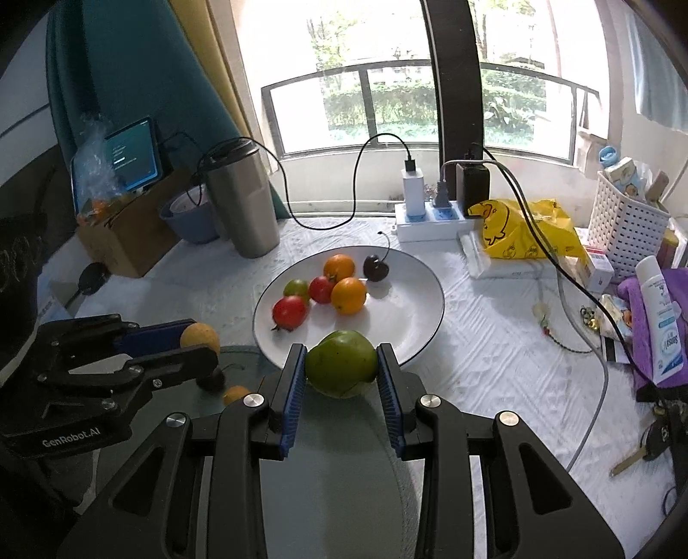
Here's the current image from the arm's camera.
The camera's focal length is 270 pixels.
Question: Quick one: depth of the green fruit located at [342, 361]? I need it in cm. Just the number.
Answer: 10.5

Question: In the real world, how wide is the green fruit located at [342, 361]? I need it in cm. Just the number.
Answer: 3.2

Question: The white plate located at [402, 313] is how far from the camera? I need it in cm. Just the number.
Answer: 24.5

